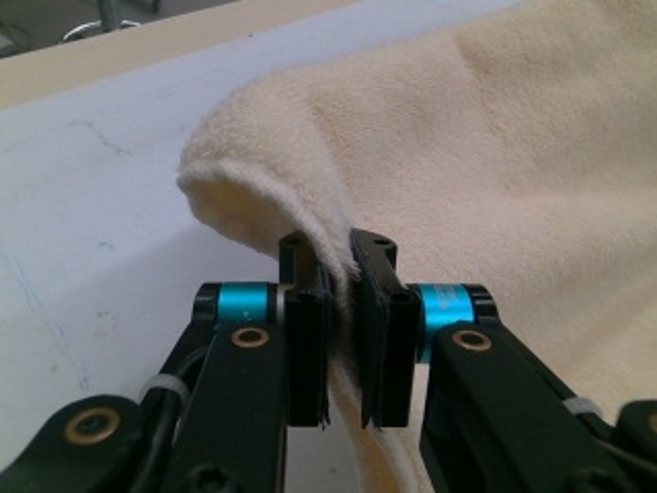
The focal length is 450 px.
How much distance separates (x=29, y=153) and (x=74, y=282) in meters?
0.088

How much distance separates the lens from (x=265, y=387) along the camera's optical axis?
61mm

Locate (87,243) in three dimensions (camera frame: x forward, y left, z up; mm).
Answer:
(191, 108, 1)

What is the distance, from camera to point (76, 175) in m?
0.213

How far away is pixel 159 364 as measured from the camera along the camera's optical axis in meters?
0.165

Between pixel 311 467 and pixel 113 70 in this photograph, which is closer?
pixel 311 467

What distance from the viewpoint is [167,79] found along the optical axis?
0.901 ft

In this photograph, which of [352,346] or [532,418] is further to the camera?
[352,346]

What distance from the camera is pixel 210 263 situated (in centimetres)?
19.7

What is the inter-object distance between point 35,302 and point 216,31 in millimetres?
240

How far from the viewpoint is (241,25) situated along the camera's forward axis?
335mm

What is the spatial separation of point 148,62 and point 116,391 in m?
0.221

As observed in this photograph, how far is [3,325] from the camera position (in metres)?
0.161

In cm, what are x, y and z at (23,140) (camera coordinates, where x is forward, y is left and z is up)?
(22.0, 16.0, 5.6)

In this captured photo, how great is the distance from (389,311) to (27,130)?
0.237 meters

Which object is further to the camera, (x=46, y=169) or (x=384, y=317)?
(x=46, y=169)

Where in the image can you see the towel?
(520, 155)

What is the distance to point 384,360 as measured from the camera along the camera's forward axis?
8.2 cm
